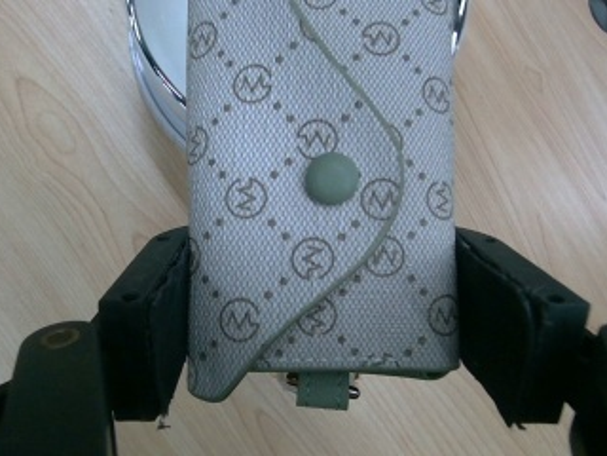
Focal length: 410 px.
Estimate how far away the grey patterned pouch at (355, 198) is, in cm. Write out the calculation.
Actual size ≈ 5.4 cm
Endpoints: (192, 200), (452, 198)
Size in the image = √((452 - 192)² + (200 - 198)²) = 260 px
Depth = focal length × actual size / size in the image = 410 × 5.4 / 260 = 8.5 cm
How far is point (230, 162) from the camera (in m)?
0.083
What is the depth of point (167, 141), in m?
0.224
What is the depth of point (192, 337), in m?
0.083
